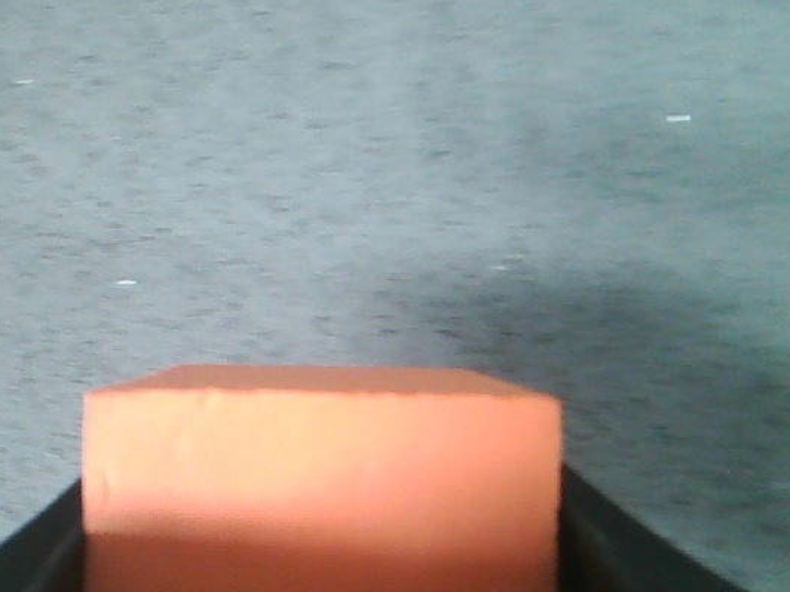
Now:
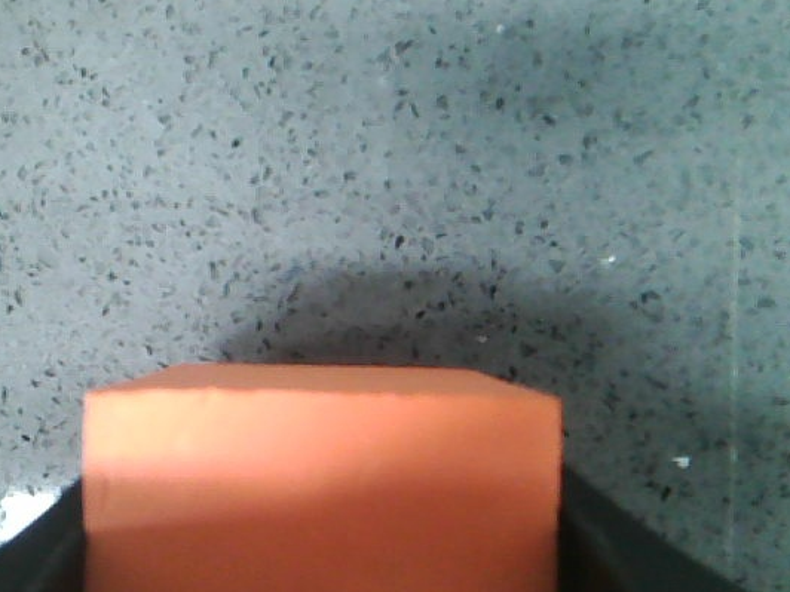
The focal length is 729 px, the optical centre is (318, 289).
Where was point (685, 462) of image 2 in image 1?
hidden
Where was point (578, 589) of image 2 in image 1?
on the gripper
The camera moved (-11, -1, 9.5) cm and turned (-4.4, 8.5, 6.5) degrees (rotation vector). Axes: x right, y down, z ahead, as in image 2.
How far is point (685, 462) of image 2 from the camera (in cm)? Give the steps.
Same point in image 1: hidden, so can't triangulate
Estimated depth: about 15.5 cm
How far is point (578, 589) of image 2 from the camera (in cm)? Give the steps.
Same point in image 1: it moves with the camera, so can't triangulate
Estimated depth: about 8.4 cm
